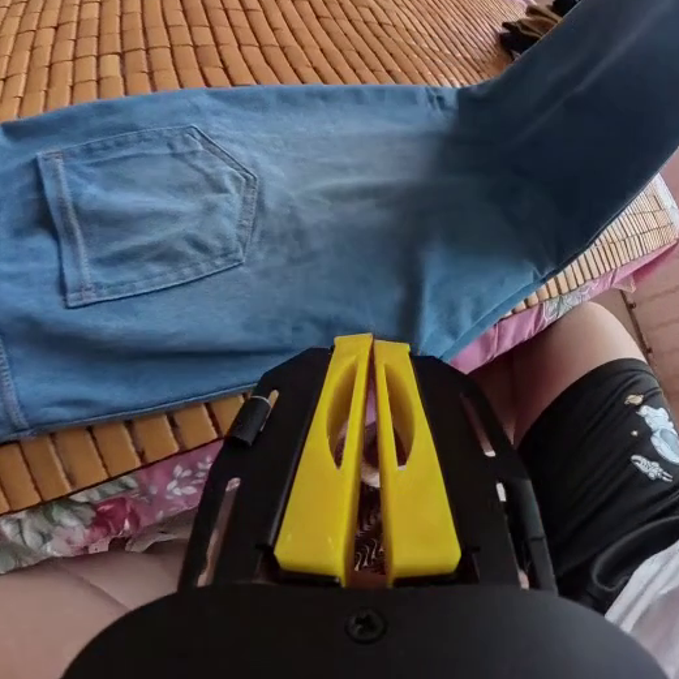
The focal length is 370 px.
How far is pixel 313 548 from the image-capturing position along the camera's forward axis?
63 mm

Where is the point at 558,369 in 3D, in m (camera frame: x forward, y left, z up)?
(0.336, -0.226, -0.032)

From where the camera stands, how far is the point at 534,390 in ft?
1.156

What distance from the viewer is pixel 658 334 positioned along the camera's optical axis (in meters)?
1.269

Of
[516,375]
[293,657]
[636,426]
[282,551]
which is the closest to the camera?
[293,657]

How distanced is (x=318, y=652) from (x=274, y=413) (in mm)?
58

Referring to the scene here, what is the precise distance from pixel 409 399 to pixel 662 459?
11.39 inches

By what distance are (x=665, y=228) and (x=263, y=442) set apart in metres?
0.903

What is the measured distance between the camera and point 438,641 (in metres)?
0.042

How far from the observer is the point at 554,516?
0.769 feet

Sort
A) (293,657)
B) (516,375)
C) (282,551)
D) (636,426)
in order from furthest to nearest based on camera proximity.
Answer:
1. (516,375)
2. (636,426)
3. (282,551)
4. (293,657)

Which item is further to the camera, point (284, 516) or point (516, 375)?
point (516, 375)

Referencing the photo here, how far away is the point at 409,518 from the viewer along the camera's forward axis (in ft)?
0.221

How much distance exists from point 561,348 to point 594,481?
0.165m

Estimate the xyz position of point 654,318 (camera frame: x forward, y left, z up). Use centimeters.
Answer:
(126.6, -141.5, 9.4)

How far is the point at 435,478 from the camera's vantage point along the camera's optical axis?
0.243 ft

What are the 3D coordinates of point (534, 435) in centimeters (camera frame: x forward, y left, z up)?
(30.2, -18.0, -9.0)

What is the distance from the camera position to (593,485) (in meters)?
0.227

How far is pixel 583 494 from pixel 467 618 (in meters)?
0.260

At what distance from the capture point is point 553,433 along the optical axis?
284 millimetres

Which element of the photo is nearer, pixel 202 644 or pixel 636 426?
pixel 202 644

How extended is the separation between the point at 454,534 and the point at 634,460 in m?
0.271

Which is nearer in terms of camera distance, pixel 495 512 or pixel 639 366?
pixel 495 512
